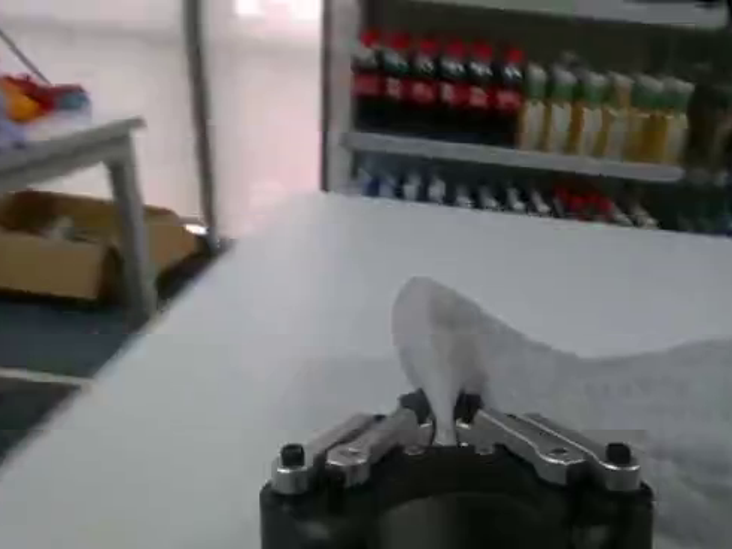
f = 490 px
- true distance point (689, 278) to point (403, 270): 27.4 cm
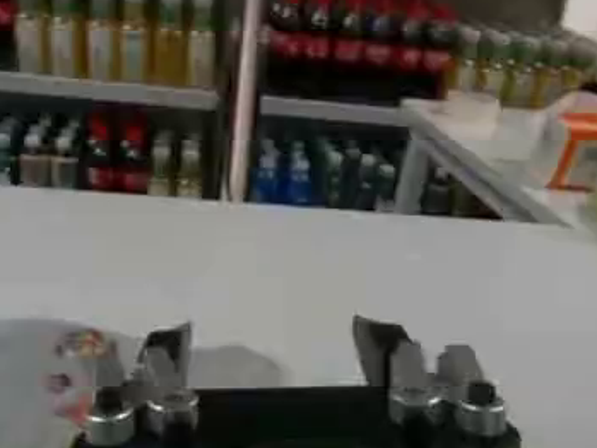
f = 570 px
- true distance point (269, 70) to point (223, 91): 13.0 cm
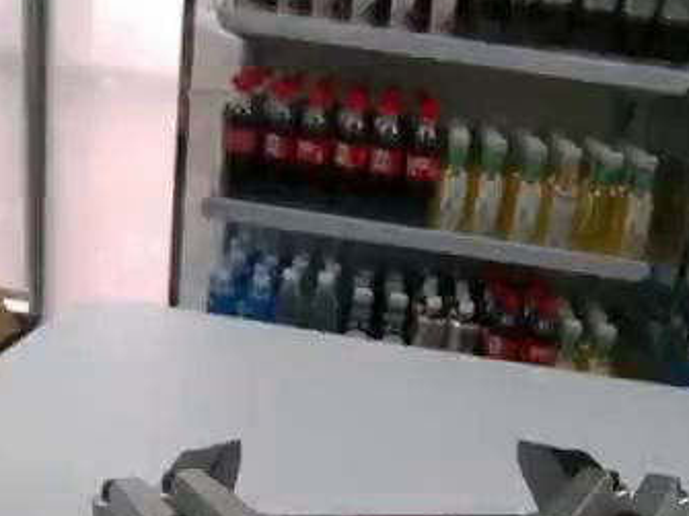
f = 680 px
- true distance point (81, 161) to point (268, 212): 95.9 cm
